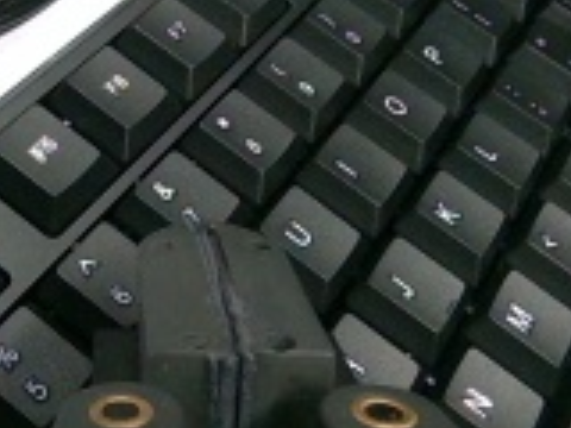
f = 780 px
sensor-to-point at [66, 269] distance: 0.109 m
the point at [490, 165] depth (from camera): 0.153 m
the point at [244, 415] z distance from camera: 0.075 m
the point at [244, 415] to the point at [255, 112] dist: 0.073 m
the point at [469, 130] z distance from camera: 0.156 m
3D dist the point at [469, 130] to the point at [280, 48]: 0.039 m
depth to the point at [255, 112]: 0.138 m
